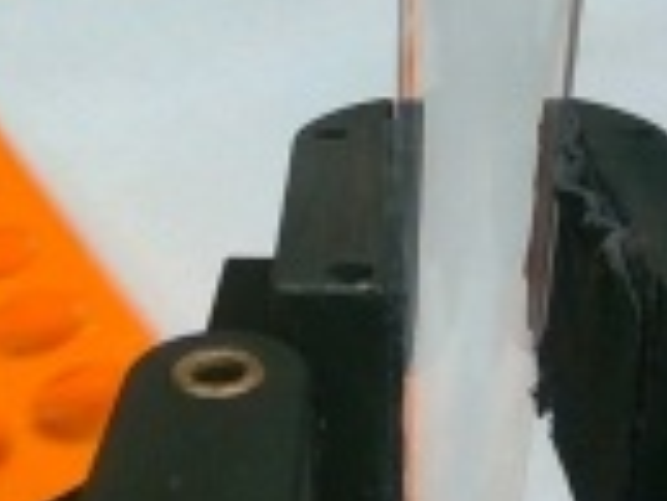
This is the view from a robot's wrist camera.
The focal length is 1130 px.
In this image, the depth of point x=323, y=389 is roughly 8.2 centimeters.
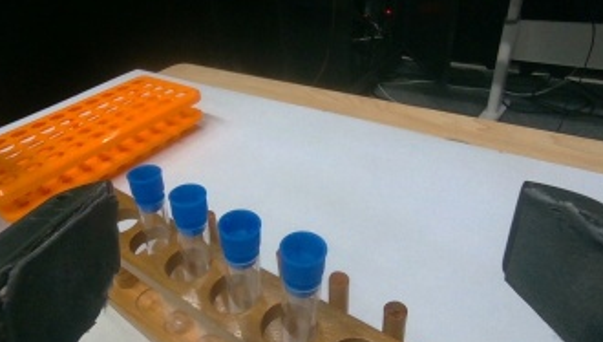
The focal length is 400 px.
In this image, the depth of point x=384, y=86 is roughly 209.4 centimeters.
